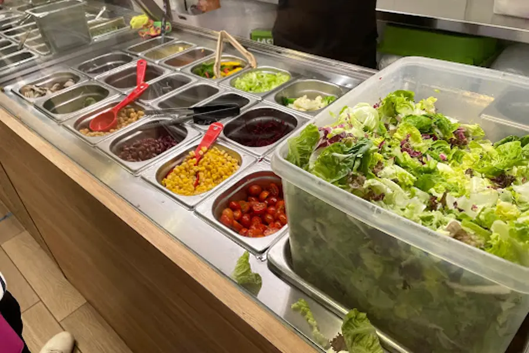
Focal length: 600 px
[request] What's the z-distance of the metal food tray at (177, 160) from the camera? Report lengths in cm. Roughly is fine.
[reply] 97cm
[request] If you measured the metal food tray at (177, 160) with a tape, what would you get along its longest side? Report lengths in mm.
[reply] 178mm
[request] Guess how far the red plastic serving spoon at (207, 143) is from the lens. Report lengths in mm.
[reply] 981mm
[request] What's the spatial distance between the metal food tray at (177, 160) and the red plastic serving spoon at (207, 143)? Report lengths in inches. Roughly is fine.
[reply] 2in
